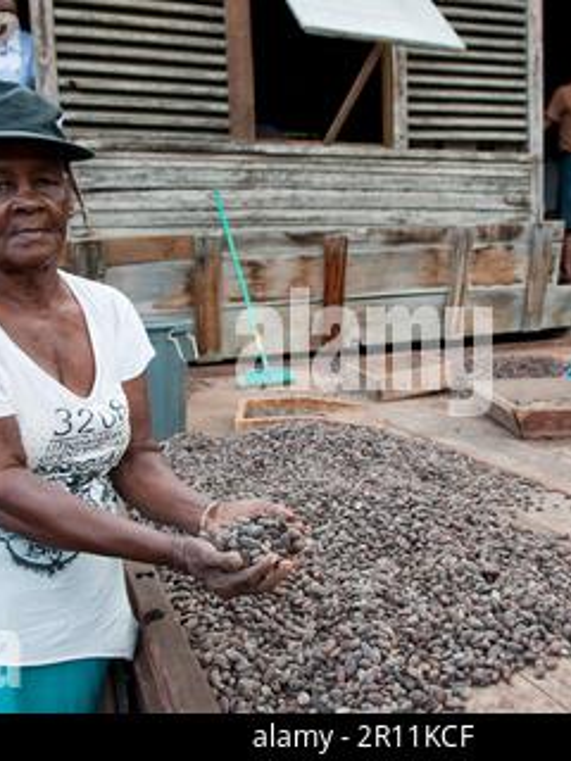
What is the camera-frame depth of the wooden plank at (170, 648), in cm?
193.3
